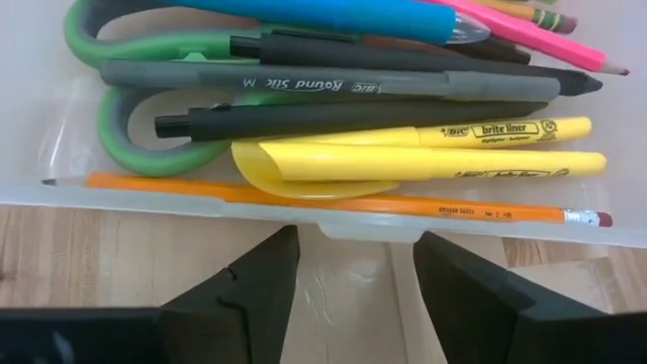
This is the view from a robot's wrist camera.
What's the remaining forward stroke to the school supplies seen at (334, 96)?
0.014 meters.

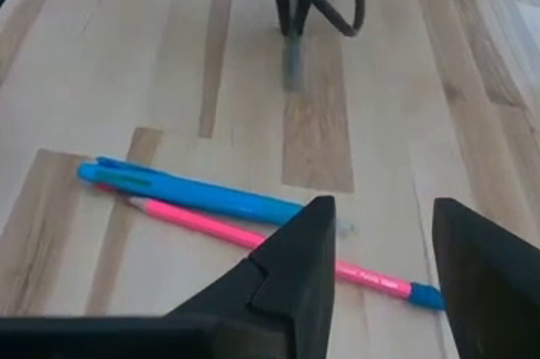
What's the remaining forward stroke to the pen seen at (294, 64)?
0.265 meters.

